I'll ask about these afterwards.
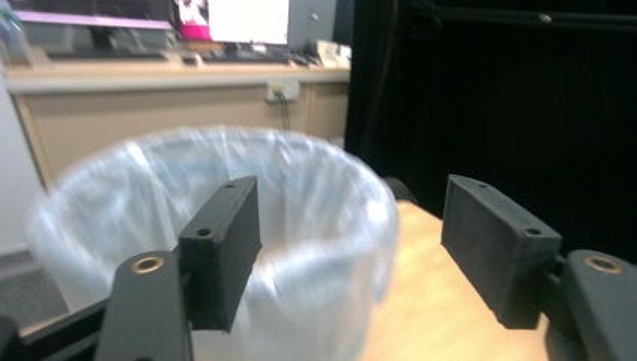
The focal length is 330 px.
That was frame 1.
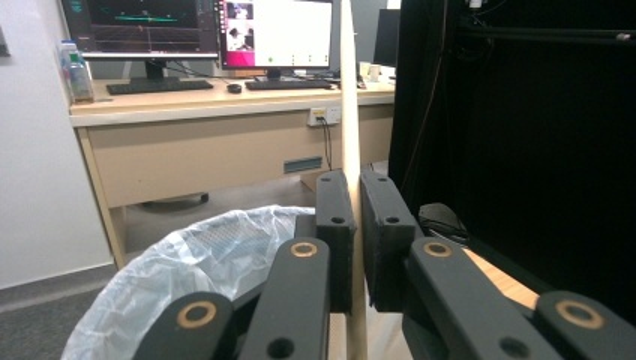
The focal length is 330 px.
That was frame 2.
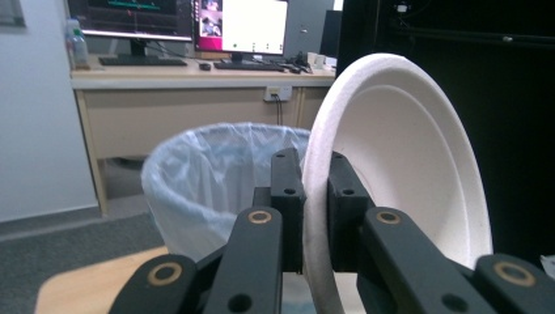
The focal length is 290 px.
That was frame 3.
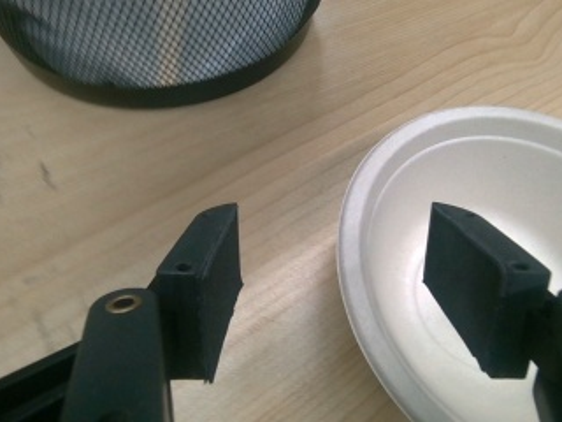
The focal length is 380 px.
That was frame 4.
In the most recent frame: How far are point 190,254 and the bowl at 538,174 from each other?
about 5.9 inches
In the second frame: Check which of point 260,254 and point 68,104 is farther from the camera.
point 68,104
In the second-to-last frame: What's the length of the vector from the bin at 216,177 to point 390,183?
about 10.3 inches
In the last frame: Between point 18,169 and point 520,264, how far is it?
about 8.0 inches
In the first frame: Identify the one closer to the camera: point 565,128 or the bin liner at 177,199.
the bin liner at 177,199
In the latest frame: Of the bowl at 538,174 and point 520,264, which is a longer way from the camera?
the bowl at 538,174
